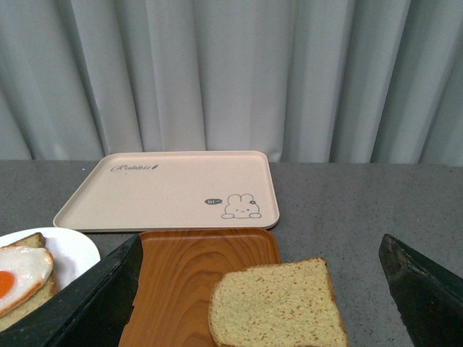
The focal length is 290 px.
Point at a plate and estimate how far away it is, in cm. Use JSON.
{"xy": [74, 252], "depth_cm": 39.4}
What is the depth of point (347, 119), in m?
0.631
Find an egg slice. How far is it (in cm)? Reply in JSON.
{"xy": [26, 267], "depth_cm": 35.1}
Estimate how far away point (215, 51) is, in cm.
55.3
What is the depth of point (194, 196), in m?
0.539
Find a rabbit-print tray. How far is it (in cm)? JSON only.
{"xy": [135, 191], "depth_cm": 55.5}
